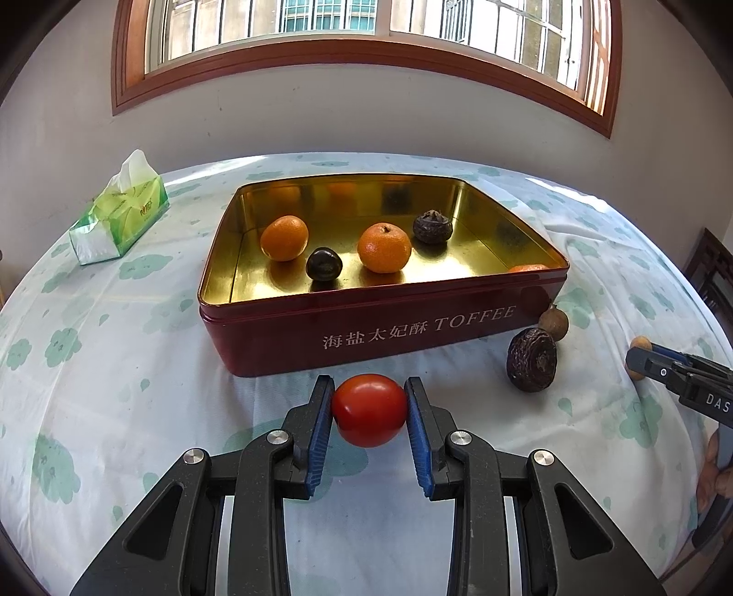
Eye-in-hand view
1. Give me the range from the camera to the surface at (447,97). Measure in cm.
52.3 centimeters
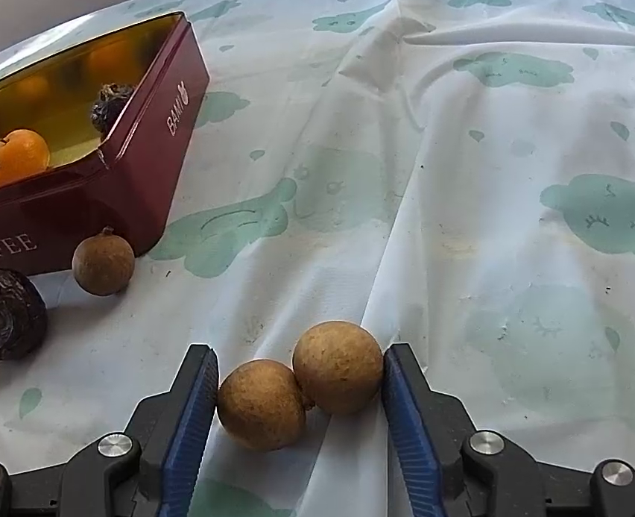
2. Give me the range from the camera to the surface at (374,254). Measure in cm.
15.4 centimeters
